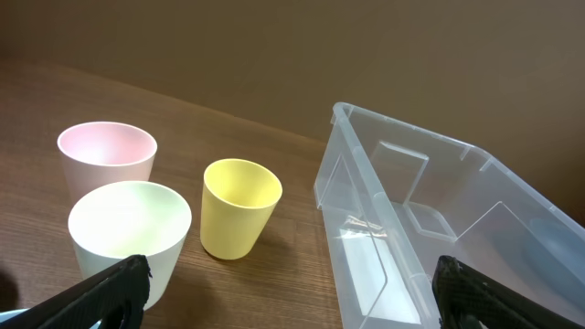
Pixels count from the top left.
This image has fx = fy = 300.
**Relative to the hand, does the pink cup at pixel column 108, row 149 fall on the left or right? Answer in a sentence.**
Aligning the TCP with the pink cup at pixel column 108, row 149 requires a shift to the left.

**how much further forward from the fingertips to the pink cup at pixel column 108, row 149
In centimetres, please. Answer in a sentence.**
Along the gripper's pointing direction, the pink cup at pixel column 108, row 149 lies ahead of the fingertips by 20.5 centimetres.

